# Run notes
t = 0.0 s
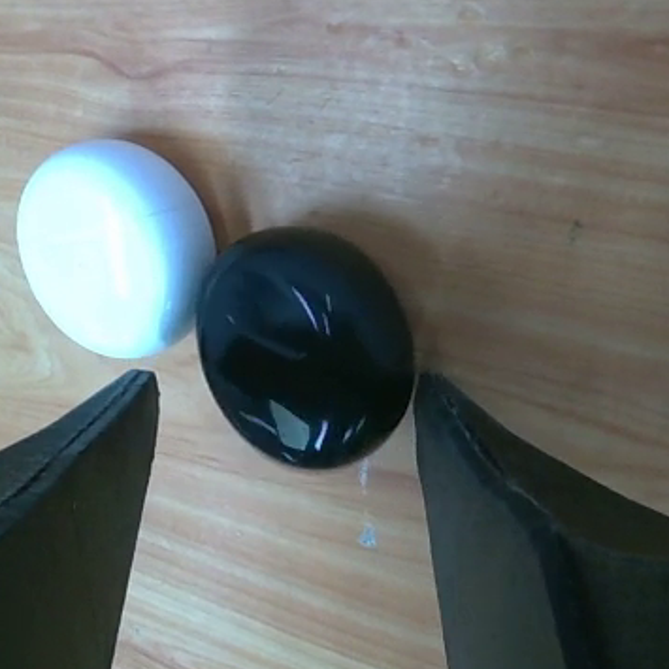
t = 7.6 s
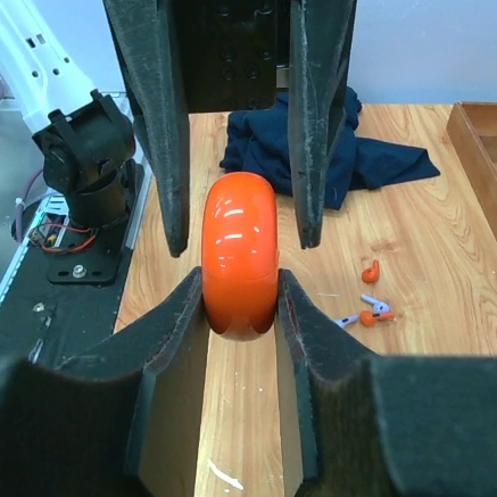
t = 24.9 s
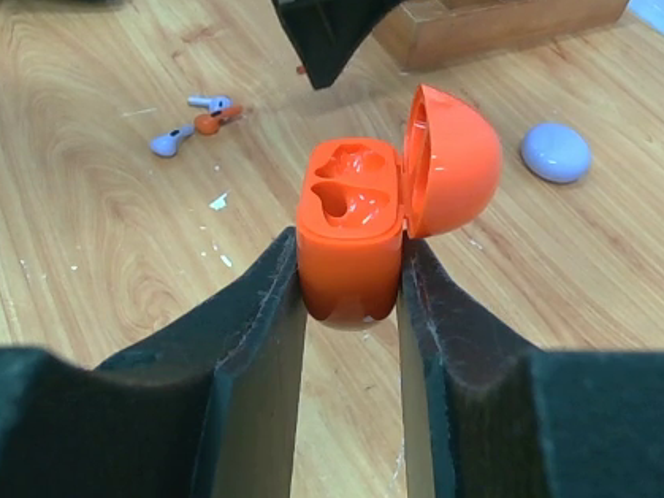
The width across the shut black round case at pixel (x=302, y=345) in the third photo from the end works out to 4.1 cm.
